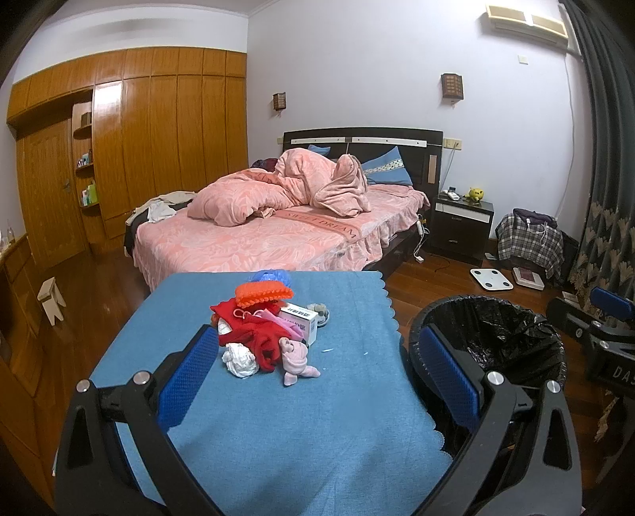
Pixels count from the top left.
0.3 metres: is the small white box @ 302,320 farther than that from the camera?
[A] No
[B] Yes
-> B
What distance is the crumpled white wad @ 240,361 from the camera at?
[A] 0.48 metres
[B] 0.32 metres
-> B
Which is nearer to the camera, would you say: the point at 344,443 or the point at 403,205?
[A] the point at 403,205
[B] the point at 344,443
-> B
